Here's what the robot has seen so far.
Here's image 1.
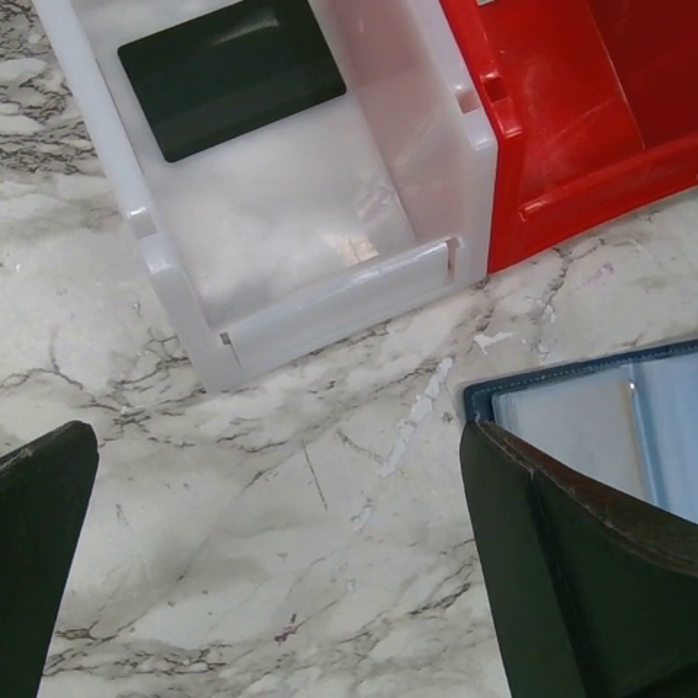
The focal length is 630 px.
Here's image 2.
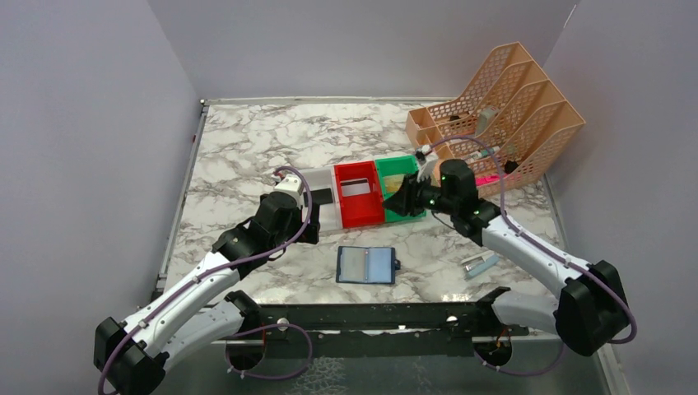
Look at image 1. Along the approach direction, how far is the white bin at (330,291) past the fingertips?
0.083 m
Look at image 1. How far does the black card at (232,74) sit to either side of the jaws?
Left by 0.025 m
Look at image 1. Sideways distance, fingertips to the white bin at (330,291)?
Right by 0.015 m
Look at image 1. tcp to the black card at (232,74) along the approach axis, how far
0.183 m
